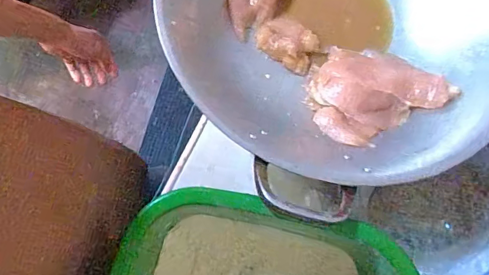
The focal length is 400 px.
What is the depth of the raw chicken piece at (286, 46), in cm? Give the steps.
Edge pixels: (256, 29), (310, 64)
Physical size ~ 8.9 cm
Size in the image = sqrt((310 - 256)**2 + (64 - 29)**2) = 64 px
Depth = focal length * physical size / size in the image = 400 * 8.9 / 64 = 55.6 cm
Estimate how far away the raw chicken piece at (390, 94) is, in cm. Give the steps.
Edge pixels: (309, 74), (457, 97)
Physical size ~ 19.2 cm
Size in the image = sqrt((457 - 309)**2 + (97 - 74)**2) = 150 px
Depth = focal length * physical size / size in the image = 400 * 19.2 / 150 = 51.2 cm
